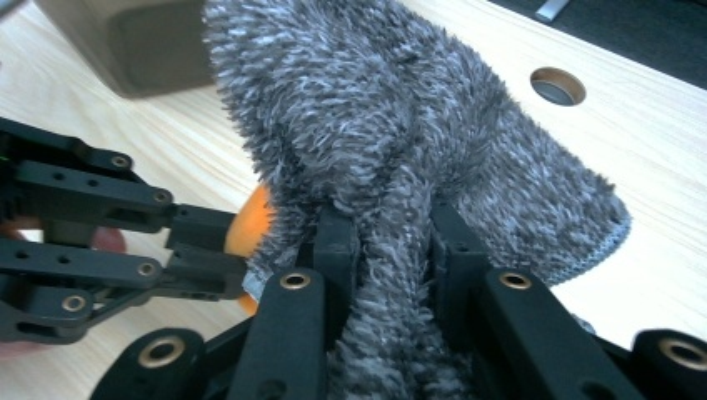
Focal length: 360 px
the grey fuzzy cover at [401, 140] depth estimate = 8.9 cm
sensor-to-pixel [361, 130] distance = 8.7 cm
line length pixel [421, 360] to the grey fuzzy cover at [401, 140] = 5.0 cm
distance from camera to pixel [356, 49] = 9.1 cm
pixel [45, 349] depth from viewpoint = 19.1 cm
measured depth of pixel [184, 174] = 25.1 cm
